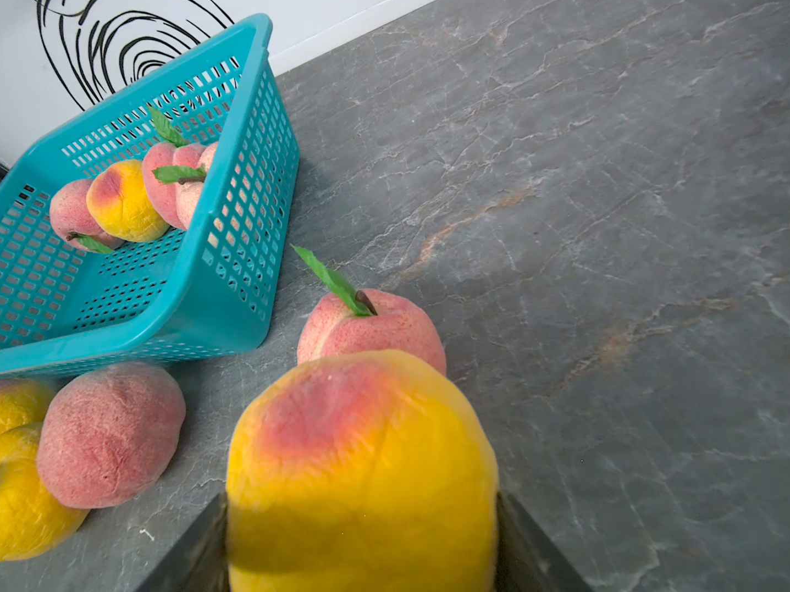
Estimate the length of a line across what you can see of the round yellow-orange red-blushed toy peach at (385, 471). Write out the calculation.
Actual size: about 6.3 cm
Opposite edges: (227, 471), (497, 471)
Size in pixels = 497 - 227 = 270 px
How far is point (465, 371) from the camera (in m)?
0.199
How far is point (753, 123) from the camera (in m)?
0.196
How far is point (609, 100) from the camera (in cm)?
24.2
